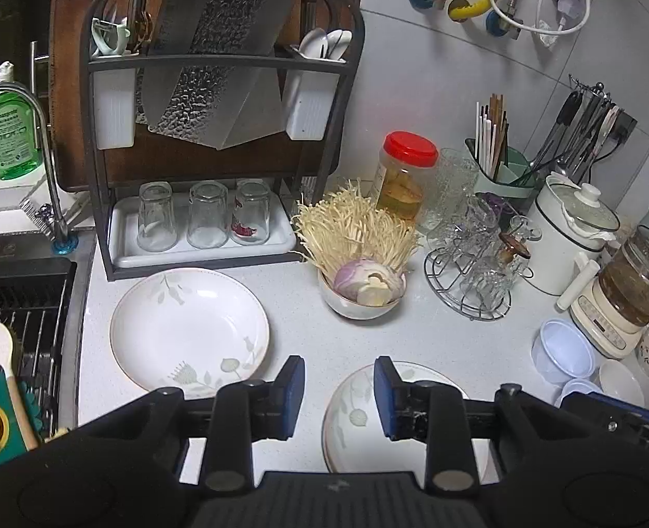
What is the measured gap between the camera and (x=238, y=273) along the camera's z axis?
53.7 cm

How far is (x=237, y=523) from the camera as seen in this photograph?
0.158 ft

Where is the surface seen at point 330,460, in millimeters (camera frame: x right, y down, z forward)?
(4, 190, 343)

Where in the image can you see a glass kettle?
(636, 287)

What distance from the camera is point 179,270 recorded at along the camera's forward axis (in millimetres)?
470

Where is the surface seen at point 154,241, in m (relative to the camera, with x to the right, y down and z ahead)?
(-0.249, -0.034, 0.531)

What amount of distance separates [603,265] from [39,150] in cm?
117.5

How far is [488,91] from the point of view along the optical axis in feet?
2.087

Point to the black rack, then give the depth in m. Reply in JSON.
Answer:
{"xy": [220, 61], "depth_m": 0.338}

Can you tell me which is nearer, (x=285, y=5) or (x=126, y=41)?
(x=126, y=41)

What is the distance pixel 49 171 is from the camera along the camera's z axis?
0.408m

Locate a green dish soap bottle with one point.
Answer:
(11, 130)

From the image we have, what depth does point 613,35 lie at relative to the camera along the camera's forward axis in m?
0.580

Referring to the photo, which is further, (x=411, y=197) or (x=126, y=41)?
(x=411, y=197)

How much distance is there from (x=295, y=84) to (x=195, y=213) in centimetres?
23.7

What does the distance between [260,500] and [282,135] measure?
49.9cm

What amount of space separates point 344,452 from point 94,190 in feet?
1.285

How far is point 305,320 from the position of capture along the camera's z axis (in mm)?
503

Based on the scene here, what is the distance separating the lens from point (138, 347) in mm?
406

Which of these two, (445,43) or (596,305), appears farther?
(596,305)

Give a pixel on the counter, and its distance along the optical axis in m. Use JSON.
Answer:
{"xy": [444, 336], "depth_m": 0.539}
